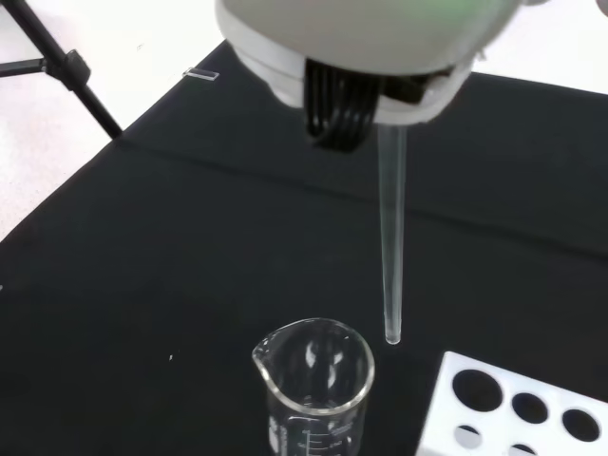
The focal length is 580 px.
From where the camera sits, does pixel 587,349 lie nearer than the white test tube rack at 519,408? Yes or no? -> No.
